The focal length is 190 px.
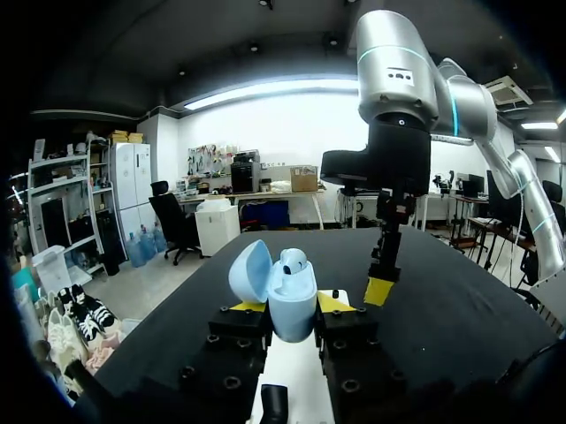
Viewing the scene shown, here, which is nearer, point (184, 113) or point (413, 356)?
point (413, 356)

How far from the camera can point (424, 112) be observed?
0.417ft

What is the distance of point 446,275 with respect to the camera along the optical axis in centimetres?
29.3

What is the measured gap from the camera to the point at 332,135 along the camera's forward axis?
2824 mm

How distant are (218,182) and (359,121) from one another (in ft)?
8.876

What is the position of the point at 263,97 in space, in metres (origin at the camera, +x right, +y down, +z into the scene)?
(-0.597, -2.268, 2.802)

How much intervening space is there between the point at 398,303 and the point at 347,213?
2.505 meters

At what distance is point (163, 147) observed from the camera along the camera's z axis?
2.691 metres

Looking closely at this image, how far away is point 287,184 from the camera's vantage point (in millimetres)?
2541

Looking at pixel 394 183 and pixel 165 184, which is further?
pixel 165 184

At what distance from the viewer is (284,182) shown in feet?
8.453

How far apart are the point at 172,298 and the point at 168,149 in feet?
12.393

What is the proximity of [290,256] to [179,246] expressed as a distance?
2.668 metres

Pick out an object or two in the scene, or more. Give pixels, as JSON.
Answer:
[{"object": "case", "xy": [291, 296]}]

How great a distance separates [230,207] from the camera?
2.215m

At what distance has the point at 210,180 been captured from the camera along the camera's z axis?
315.2 cm

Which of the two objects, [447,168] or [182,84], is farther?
[447,168]

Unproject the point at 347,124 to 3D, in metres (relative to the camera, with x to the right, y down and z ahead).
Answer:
(0.859, -1.643, 2.755)
